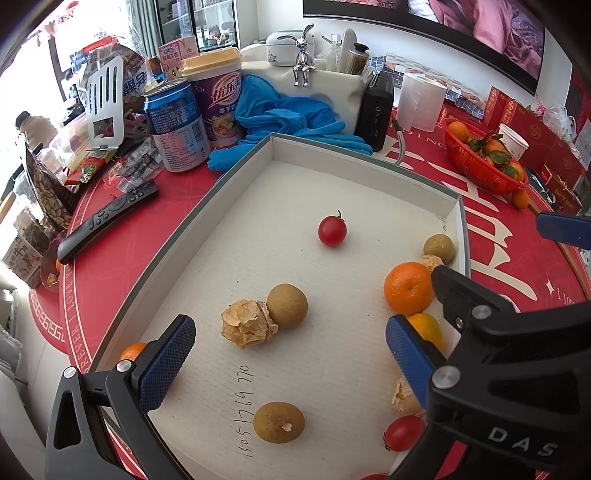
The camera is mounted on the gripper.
[INFO] the blue can range from camera (millimeters): 186
[INFO] the small orange at (x=409, y=294) observed depth (millimeters): 120
[INFO] true distance the small orange at (x=409, y=294) to the blue can at (x=175, y=120) (millimeters): 258
[INFO] gripper opening for the cherry tomato at (x=333, y=229) (millimeters): 22
[INFO] the remote distance to camera (millimeters): 183
